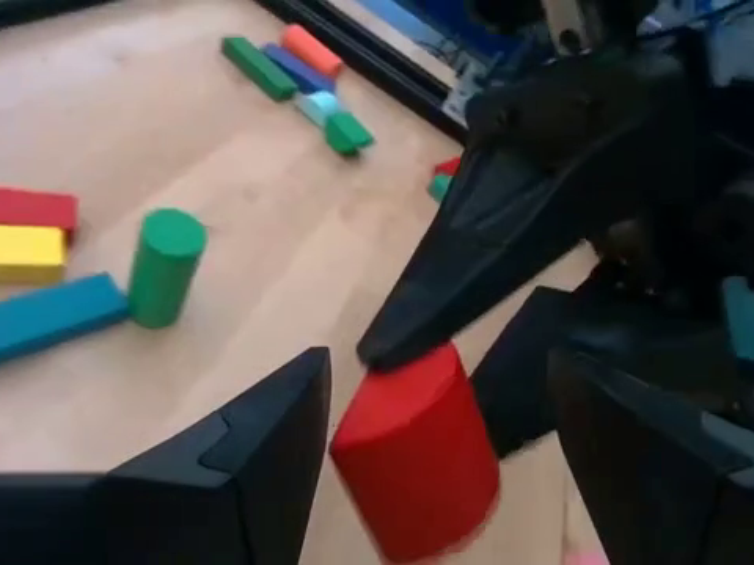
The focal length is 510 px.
> If a gripper meant to grasp the leftmost of the blue block at (2, 330) or the green cylinder at (173, 234) in the image slipped onto the other one, which did it end up grasping?
the green cylinder
> If someone pokes the left side of the blue block at (2, 330) from the camera's perspective, does it slide closer or farther with respect to the green cylinder at (173, 234)?
closer
